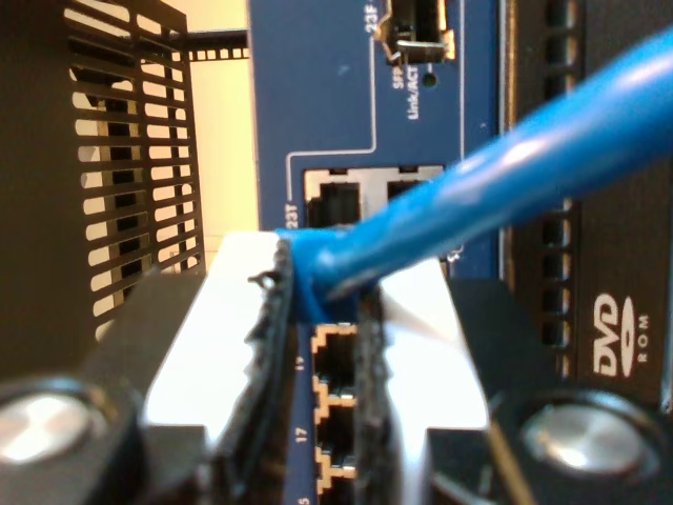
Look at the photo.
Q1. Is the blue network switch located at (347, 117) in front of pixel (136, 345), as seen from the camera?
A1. no

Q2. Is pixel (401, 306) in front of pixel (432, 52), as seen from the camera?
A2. yes

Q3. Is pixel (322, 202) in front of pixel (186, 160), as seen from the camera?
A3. yes

